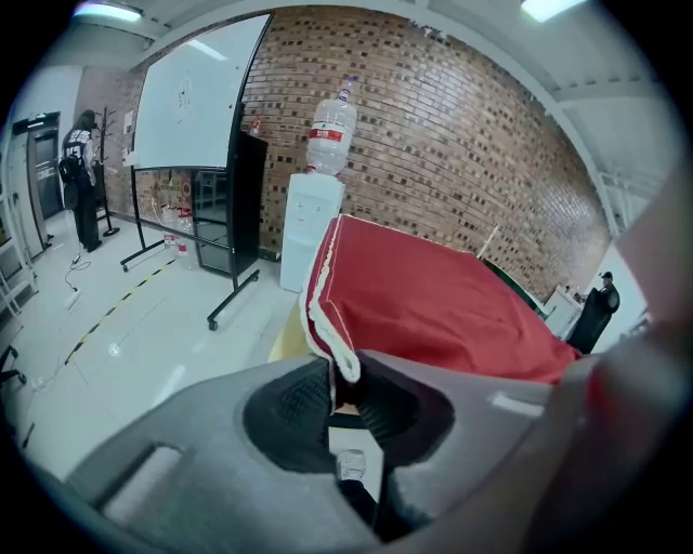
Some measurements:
The red tablecloth at (444, 308) is at a depth of 22.6 cm.
A string stretched from the spot at pixel (206, 266) to the red tablecloth at (444, 308) would measure 161.3 cm.
Of the spot at pixel (374, 240) and the spot at pixel (272, 267), the one nearer the lens is the spot at pixel (374, 240).
The direct distance between the spot at pixel (273, 344) and the spot at pixel (286, 285) works out to 48.9 cm.
From where the picture was taken, the spot at pixel (206, 266) is about 113.7 cm away.
Between the spot at pixel (374, 240) and the spot at pixel (353, 149), the distance is 104.2 cm.
